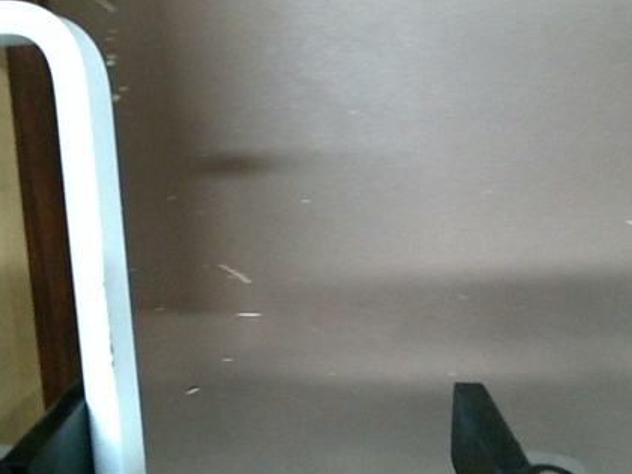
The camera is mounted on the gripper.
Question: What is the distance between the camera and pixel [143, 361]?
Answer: 295 millimetres

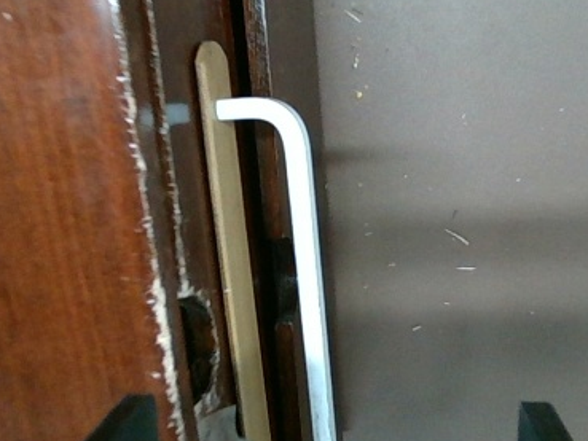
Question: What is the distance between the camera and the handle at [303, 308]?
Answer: 236 millimetres

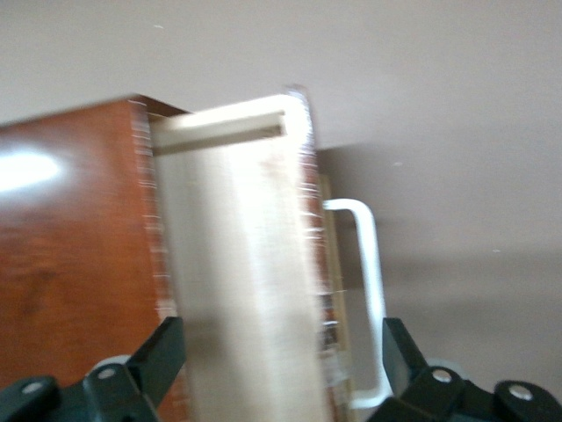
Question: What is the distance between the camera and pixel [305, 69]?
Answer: 403 millimetres

